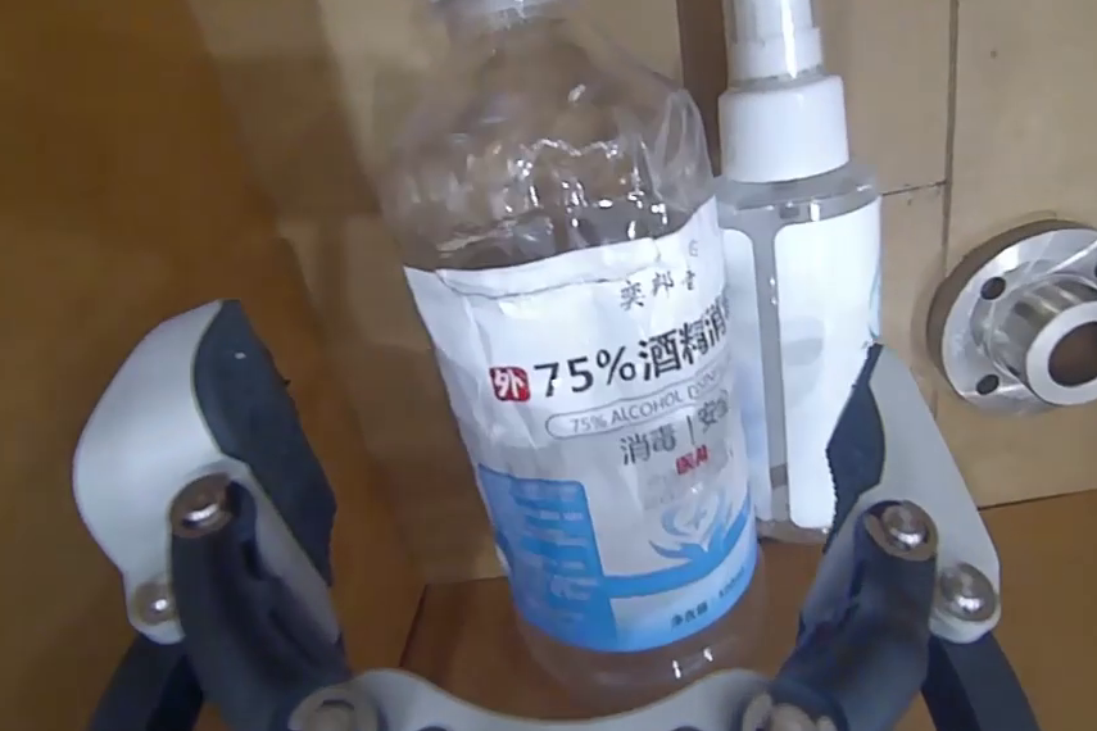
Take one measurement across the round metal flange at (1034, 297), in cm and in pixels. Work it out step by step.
Physical span: about 4.7 cm
Edge pixels: (1022, 226), (1054, 405)
Span in the image = sqrt((1054 - 1022)^2 + (405 - 226)^2) = 182 px
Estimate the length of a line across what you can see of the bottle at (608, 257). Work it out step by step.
Physical span: about 6.0 cm
Edge pixels: (422, 317), (718, 222)
Span in the image = sqrt((718 - 422)^2 + (317 - 222)^2) = 311 px
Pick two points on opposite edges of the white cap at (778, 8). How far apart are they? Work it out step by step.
Physical span: about 1.7 cm
Edge pixels: (726, 14), (812, 5)
Span in the image = sqrt((812 - 726)^2 + (14 - 5)^2) = 86 px
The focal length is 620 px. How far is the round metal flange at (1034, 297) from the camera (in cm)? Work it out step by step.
Depth = focal length * physical span / span in the image = 620 * 4.7 / 182 = 16.0 cm
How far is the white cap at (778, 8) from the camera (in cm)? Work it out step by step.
Depth = focal length * physical span / span in the image = 620 * 1.7 / 86 = 12.3 cm
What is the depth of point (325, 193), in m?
0.161
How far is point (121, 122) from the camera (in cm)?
11.8
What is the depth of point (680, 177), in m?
0.112
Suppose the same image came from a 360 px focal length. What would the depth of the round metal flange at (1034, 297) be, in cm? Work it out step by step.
Depth = focal length * physical span / span in the image = 360 * 4.7 / 182 = 9.3 cm
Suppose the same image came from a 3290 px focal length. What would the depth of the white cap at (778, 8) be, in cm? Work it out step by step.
Depth = focal length * physical span / span in the image = 3290 * 1.7 / 86 = 65.0 cm
